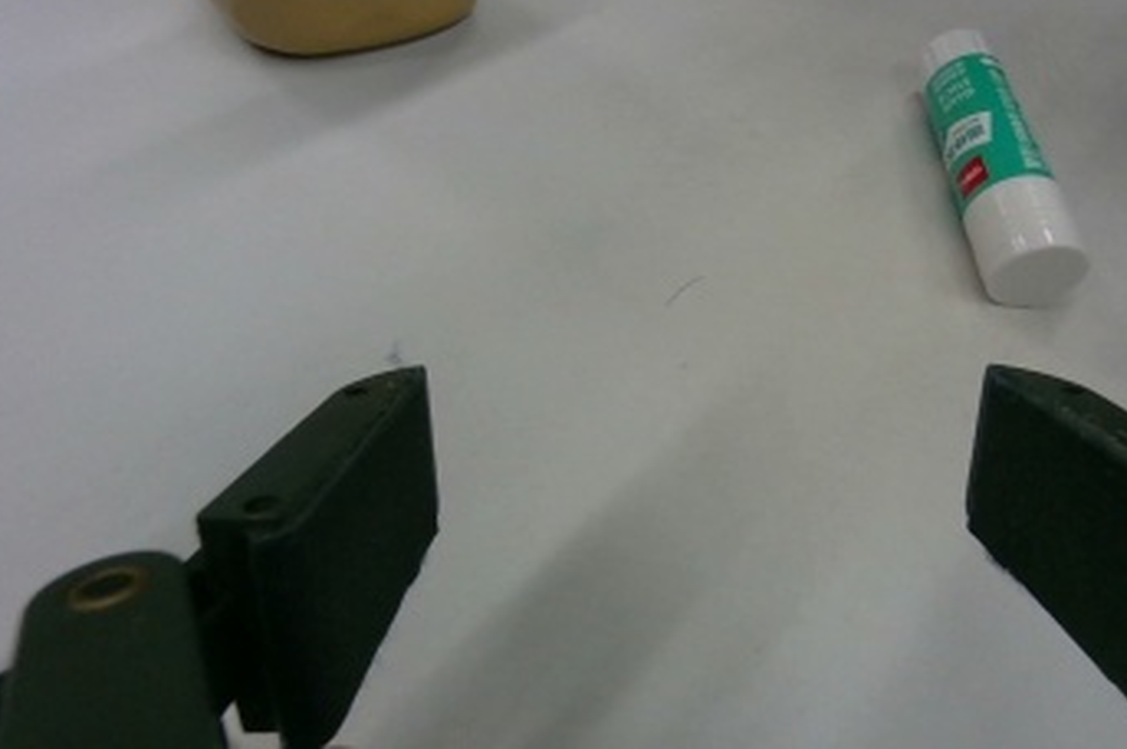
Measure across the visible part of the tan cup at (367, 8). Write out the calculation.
Physical size: about 7.2 cm
Edges: (221, 8), (471, 8)
Size in the image = 471 - 221 = 250 px
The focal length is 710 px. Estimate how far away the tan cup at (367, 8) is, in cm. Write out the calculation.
Distance = focal length * physical size / size in the image = 710 * 7.2 / 250 = 20.4 cm
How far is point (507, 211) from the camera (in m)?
0.194
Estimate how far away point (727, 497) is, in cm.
15.6
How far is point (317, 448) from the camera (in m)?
0.073
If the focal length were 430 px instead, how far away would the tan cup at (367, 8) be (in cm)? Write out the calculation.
Distance = focal length * physical size / size in the image = 430 * 7.2 / 250 = 12.4 cm
